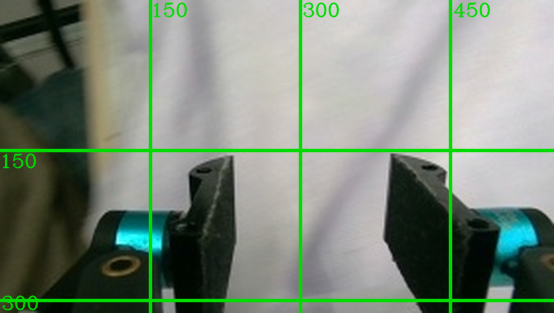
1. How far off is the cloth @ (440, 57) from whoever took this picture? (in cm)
About 22.1 centimetres
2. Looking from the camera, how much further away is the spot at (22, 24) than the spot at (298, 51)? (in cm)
About 102.0 centimetres
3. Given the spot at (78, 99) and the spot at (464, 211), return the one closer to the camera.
The spot at (464, 211)
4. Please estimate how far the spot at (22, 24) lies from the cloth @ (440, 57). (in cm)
About 137.2 centimetres
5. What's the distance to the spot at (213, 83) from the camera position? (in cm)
About 23.1 centimetres
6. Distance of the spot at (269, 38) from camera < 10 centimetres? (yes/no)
No
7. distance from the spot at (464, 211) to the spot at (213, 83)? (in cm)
About 17.5 centimetres
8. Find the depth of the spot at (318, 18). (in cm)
About 25.2 centimetres
